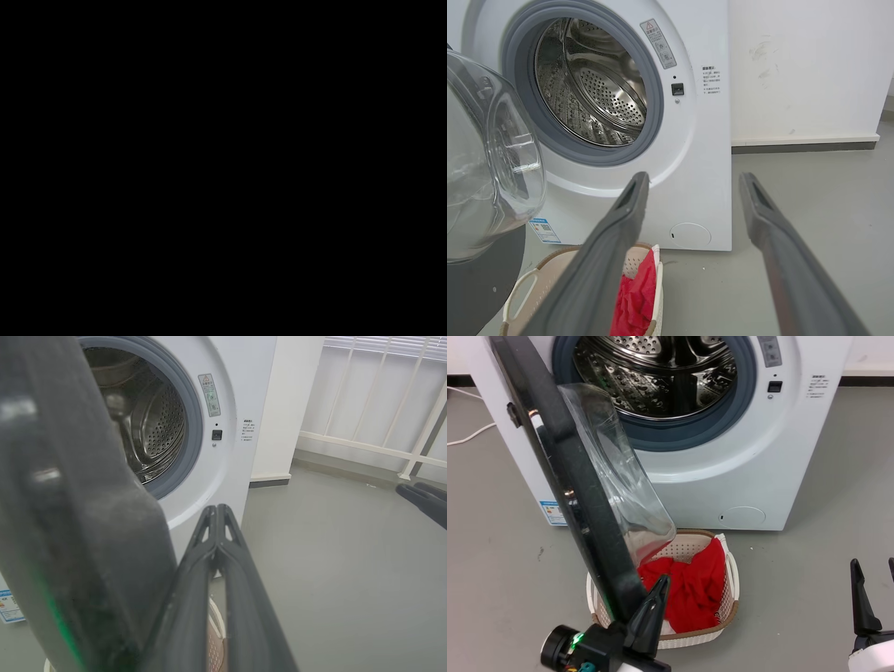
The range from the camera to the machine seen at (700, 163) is 494mm.
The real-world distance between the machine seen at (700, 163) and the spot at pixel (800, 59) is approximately 705mm.
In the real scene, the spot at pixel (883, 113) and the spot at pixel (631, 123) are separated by 1386mm, point to point.
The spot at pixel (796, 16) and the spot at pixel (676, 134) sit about 720mm from each other.
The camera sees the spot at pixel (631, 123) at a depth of 907mm.
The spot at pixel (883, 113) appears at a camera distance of 1184mm.
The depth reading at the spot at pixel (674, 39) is 386mm.
